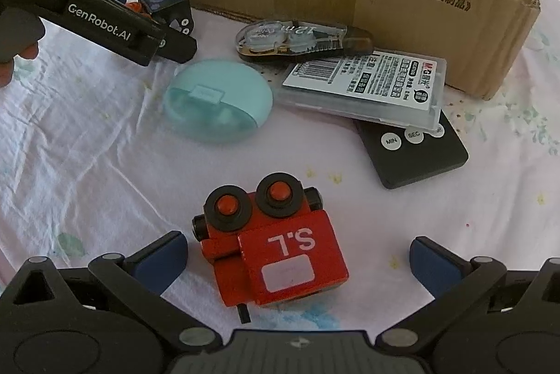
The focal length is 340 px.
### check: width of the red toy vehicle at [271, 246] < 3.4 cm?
Nope.

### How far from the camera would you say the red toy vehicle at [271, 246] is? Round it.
12 cm.

